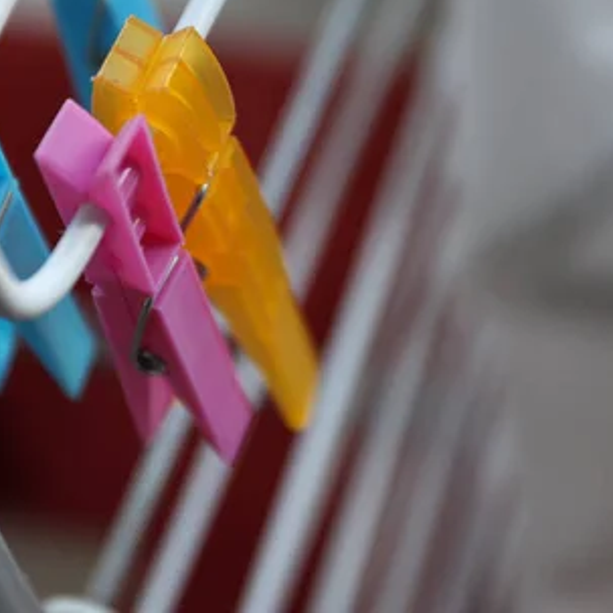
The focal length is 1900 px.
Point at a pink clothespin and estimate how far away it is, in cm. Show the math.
Location: (144, 280)
Opposite edges: (71, 102), (225, 458)
Size in the image = sqrt((225 - 71)^2 + (458 - 102)^2) = 388 px
Physical size ≈ 6.2 cm
Distance = focal length * physical size / size in the image = 1900 * 6.2 / 388 = 30.4 cm
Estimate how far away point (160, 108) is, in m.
0.303
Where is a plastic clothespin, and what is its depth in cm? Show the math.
Location: (213, 199)
Opposite edges: (136, 21), (306, 421)
Size in the image = sqrt((306 - 136)^2 + (421 - 21)^2) = 435 px
Physical size ≈ 7.3 cm
Distance = focal length * physical size / size in the image = 1900 * 7.3 / 435 = 31.9 cm
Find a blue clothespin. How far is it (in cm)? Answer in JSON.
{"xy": [5, 219], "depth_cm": 30.3}
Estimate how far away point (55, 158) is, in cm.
28.6
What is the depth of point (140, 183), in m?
0.294
